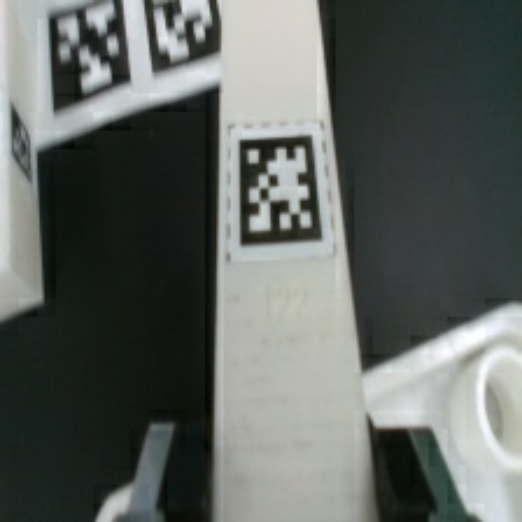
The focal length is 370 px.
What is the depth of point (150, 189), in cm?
22.3
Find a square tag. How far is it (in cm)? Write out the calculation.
Pixel: (89, 57)
Edge pixels: (51, 58), (128, 50)
Size in pixels = sqrt((128 - 51)^2 + (58 - 50)^2) = 77 px
Real size ≈ 5.0 cm
Distance from the camera = focal length * real size / size in pixels = 370 * 5.0 / 77 = 24.0 cm
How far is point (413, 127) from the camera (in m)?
0.242
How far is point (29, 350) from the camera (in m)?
0.196
